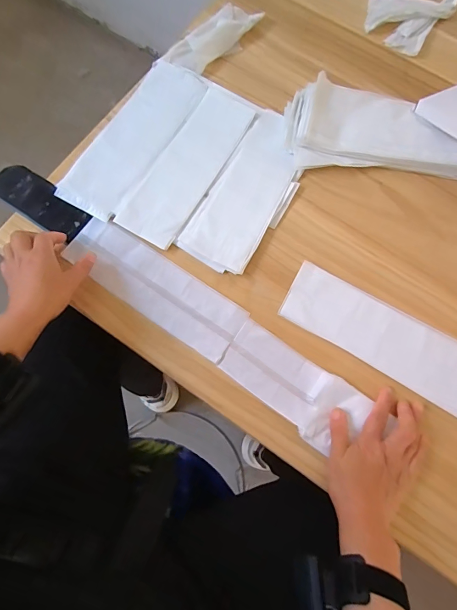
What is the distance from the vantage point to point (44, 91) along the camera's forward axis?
3.710 ft

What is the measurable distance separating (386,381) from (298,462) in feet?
0.489

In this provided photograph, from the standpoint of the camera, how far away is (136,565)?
1.056 ft

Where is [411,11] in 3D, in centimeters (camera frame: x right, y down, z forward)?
(29.6, -47.6, 57.2)

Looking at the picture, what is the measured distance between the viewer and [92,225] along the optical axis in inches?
18.58

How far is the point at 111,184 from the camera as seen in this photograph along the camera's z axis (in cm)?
47.4

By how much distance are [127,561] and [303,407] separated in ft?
0.775

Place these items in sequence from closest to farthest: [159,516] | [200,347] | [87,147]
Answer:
[159,516] → [200,347] → [87,147]

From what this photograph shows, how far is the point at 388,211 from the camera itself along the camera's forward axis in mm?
512

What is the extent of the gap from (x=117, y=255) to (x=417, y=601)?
1136mm

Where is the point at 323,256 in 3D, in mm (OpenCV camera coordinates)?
(131, -68, 496)

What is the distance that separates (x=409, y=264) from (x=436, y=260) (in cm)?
3.4

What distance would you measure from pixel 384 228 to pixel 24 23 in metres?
1.353

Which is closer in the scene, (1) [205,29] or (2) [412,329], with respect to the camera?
(2) [412,329]

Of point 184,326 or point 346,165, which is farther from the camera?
point 346,165

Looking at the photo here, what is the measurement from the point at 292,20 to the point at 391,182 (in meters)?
0.325

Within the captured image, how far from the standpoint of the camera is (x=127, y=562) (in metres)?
0.318

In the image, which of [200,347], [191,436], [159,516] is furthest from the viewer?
[191,436]

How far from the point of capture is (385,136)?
0.496 metres

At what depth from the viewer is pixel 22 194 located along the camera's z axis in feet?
1.579

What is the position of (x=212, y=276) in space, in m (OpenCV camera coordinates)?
(-0.021, -0.037, 0.461)

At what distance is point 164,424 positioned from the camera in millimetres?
895

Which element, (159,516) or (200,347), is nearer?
(159,516)
